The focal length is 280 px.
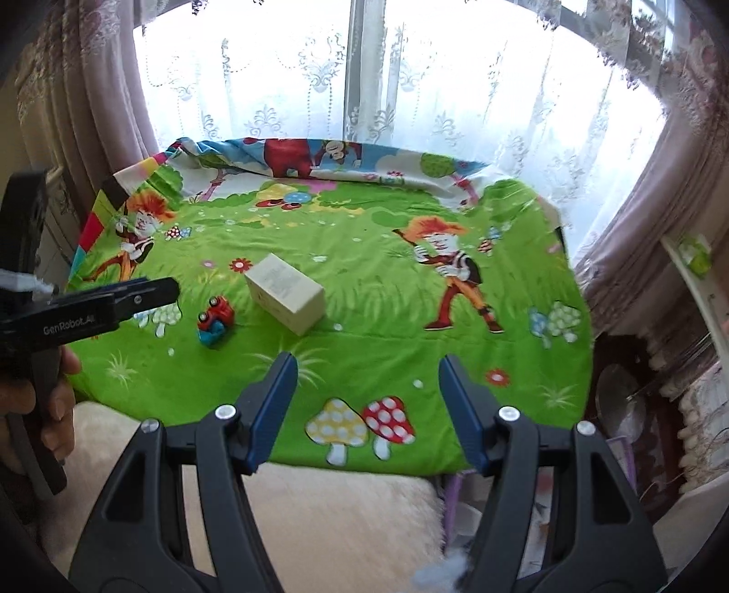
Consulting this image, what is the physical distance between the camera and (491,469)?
6.1cm

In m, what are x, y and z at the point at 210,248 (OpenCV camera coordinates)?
(-0.271, -0.063, 0.425)

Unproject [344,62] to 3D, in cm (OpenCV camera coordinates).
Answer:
(-6.2, -55.7, 53.9)

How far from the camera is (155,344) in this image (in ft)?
0.972

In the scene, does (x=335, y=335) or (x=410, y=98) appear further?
(x=410, y=98)

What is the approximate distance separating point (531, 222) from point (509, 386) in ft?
0.901

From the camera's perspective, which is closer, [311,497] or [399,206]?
[311,497]

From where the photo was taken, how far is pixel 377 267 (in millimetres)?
425

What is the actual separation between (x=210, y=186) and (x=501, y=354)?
681 mm

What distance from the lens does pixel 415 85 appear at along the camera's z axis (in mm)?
545

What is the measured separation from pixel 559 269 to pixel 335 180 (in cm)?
48.1

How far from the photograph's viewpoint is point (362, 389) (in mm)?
300

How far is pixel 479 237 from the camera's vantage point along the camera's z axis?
49.5 cm

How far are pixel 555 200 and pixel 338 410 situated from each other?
2.817ft

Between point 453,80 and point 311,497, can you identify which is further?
point 453,80

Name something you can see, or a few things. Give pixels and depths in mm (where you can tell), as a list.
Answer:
- lace curtain (365,91)
- fluffy cream cushion (319,511): 166 mm
- cream cardboard box (285,299): 308 mm
- green cartoon cloth (410,319): 367 mm

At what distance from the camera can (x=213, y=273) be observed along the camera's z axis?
391mm

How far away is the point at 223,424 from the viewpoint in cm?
6.7
